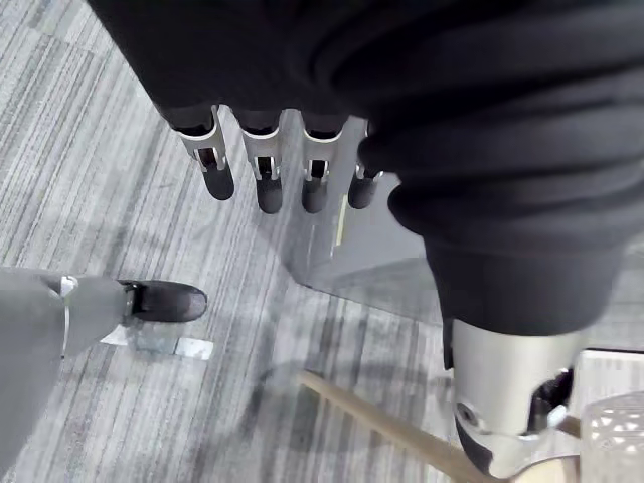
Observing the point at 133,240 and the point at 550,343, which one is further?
the point at 133,240

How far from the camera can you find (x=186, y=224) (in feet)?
1.806

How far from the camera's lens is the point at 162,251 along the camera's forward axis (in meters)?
0.531

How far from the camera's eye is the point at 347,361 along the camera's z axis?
2.057 feet

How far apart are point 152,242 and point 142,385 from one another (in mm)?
236

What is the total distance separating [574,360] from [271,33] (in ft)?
0.344

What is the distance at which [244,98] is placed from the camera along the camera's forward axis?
0.078 metres

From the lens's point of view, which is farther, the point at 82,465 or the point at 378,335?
the point at 378,335

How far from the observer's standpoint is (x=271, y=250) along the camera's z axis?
1.961 feet

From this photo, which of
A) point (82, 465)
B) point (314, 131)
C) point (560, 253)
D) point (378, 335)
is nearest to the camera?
point (560, 253)

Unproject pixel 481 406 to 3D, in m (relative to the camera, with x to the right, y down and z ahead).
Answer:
(0.049, 0.050, 0.098)

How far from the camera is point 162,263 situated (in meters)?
0.528

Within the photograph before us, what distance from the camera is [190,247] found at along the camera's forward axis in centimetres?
54.7

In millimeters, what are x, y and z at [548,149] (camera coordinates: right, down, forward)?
(35, -16, 48)

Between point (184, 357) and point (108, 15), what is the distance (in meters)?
0.553

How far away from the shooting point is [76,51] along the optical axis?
54.1 cm

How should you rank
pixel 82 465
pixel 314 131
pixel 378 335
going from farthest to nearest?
1. pixel 378 335
2. pixel 82 465
3. pixel 314 131

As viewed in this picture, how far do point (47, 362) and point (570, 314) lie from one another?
10.74 inches

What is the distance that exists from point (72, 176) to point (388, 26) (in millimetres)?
641

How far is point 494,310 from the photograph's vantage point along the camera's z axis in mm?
71

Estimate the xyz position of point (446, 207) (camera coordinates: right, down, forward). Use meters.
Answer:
(0.024, -0.009, 0.063)

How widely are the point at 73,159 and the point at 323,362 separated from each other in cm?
57.0

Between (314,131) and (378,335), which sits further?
(378,335)
